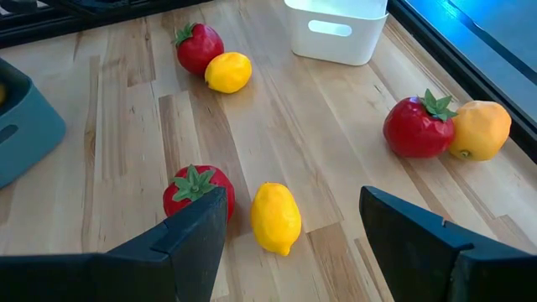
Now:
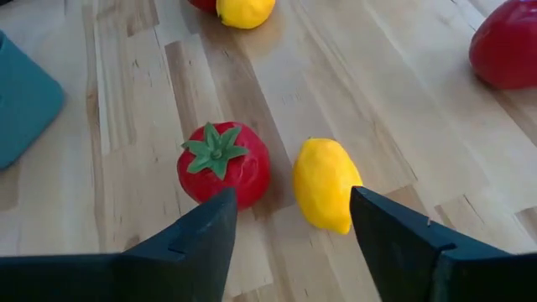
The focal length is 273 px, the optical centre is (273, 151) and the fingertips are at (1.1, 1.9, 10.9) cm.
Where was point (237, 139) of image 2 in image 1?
[212, 179]
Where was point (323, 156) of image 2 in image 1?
[273, 195]
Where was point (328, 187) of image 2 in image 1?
[275, 219]
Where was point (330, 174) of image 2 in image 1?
[276, 209]
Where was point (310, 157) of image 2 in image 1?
[264, 196]
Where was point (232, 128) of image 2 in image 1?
[209, 170]
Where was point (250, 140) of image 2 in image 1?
[221, 180]
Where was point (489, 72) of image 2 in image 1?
[394, 145]
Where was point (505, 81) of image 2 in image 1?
[405, 152]
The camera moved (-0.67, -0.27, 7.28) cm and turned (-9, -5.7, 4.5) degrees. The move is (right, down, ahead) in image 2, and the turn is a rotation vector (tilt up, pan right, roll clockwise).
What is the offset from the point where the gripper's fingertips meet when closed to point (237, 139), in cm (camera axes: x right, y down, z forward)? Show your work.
Match in image 1: (212, 179)
Lens distortion: small
Corrected for the turn = (212, 179) rotated by (9, 5.7, -4.5) degrees = (241, 139)
Shift in x = 241 − 237 = 4 px, too small to triangulate
Depth ≈ 18.7 cm
Right of the camera = (x − centre x) × depth / focal length = (237 − 273) × 18.7 / 273 = -2.5 cm
Down from the camera = (y − centre y) × depth / focal length = (139 − 151) × 18.7 / 273 = -0.8 cm
Offset = (right, down, depth) − fingertips = (-2.5, -0.8, 18.7) − (1.1, 1.9, 10.9) = (-3.6, -2.7, 7.8) cm
Would the fingertips close on that exact spot? no
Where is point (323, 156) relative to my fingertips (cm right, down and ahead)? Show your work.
Match in image 1: (273, 195)
Lens distortion: small
Corrected for the turn = (273, 195) rotated by (9, 5.7, -4.5) degrees = (302, 151)
Shift in x = 302 − 323 = -21 px
Pixels from centre = 302 − 273 = 29 px
Depth = (focal length × move right − pixels from centre × move ahead) / shift = (273 × (-0.67) − 29 × 7.28) / (-21) = (-182.91 − 211.12) / (-21) = -394.03 / (-21) = 18.8 cm
Right of the camera = (x − centre x) × depth / focal length = (323 − 273) × 18.8 / 273 = 3.4 cm
Down from the camera = (y − centre y) × depth / focal length = (156 − 151) × 18.8 / 273 = 0.3 cm
Offset = (right, down, depth) − fingertips = (3.4, 0.3, 18.8) − (1.1, 1.9, 10.9) = (2.3, -1.6, 7.9) cm
Would the fingertips close on that exact spot? no
